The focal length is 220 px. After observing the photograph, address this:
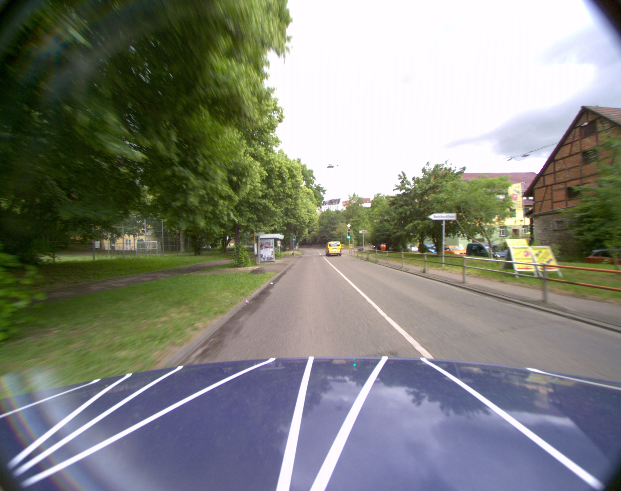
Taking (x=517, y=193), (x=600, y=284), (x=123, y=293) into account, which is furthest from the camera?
(x=517, y=193)

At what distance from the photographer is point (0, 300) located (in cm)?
328

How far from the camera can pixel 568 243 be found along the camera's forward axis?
58.0ft

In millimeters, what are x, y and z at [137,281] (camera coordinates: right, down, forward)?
(-8724, 1667, 10901)

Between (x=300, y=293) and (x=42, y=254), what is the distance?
604 inches

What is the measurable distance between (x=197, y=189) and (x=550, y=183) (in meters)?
27.4

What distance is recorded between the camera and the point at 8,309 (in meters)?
3.20

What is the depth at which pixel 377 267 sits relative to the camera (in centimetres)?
1366

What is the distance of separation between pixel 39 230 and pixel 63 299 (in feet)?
23.6

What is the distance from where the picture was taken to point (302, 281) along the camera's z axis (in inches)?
405

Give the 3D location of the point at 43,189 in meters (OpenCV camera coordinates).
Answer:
(-9.71, -2.12, 7.90)

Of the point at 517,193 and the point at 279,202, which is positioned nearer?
the point at 279,202

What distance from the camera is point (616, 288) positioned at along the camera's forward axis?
575 cm

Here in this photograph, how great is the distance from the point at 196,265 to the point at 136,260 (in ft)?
13.4

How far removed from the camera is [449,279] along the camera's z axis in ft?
28.7

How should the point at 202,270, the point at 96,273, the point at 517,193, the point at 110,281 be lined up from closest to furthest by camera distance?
the point at 110,281 → the point at 96,273 → the point at 202,270 → the point at 517,193

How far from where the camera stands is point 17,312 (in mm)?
3265

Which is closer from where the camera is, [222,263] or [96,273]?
[96,273]

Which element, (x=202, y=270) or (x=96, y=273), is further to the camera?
(x=202, y=270)

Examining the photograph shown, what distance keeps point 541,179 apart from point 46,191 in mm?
32519

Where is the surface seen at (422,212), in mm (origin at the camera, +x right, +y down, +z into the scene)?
(9050, -2852, 17747)

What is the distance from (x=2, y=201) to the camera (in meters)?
5.46

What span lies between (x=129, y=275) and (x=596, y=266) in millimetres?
23395
